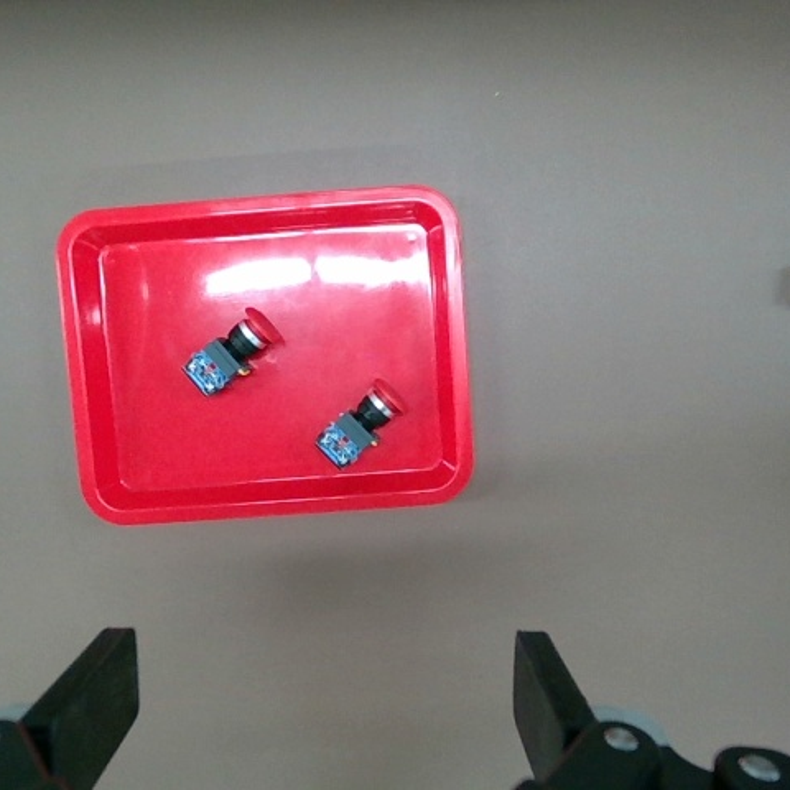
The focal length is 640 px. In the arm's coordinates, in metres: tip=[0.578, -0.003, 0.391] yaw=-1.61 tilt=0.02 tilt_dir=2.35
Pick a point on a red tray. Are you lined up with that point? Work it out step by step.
Red tray: at (354, 270)
Spot straight below the gripper: (363, 430)
Gap right in the image: about -0.006 m
Gap up in the image: about 0.134 m
Image right, in the arm's axes = (cos(yaw), sin(yaw)) = (cos(-1.61), sin(-1.61)) = (-0.039, -0.999)
Image up, in the arm's axes = (-sin(yaw), cos(yaw)) = (0.999, -0.039)
Move = gap right * image right + gap up * image up = -0.006 * (-0.039, -0.999) + 0.134 * (0.999, -0.039) = (0.134, 0.001) m
New position = tip + move = (0.578, -0.003) + (0.134, 0.001) = (0.712, -0.002) m
Length of the move = sqrt(0.134^2 + 0.001^2) = 0.134 m
Lined up (within 0.02 m)? 0.134 >= 0.02, so no
